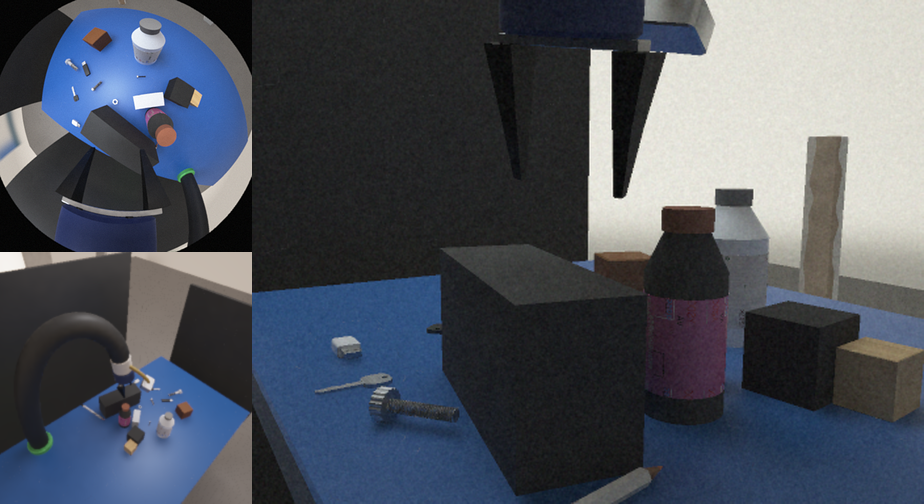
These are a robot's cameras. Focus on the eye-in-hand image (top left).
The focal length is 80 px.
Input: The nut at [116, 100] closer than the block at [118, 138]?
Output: nope
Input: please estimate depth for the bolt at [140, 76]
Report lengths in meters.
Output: The depth is 0.180 m.
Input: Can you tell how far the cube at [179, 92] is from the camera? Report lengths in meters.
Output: The cube at [179, 92] sits about 0.139 m away.
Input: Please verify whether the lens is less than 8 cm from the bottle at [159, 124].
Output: nope
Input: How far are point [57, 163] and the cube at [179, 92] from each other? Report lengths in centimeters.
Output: About 69.7 cm, straight-line.
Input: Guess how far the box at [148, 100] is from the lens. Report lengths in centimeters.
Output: Looks like 15.6 cm.
